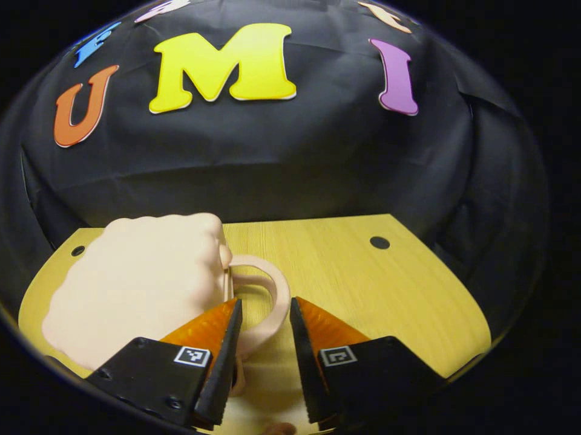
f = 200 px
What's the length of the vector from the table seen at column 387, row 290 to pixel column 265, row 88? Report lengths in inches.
20.6
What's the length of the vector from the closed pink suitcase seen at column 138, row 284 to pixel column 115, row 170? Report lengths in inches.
18.4
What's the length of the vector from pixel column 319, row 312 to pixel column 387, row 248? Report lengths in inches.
14.5
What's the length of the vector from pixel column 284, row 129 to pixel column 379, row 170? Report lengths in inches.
11.1
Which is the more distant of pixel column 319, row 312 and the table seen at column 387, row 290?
table seen at column 387, row 290
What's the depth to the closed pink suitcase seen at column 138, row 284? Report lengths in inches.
4.1
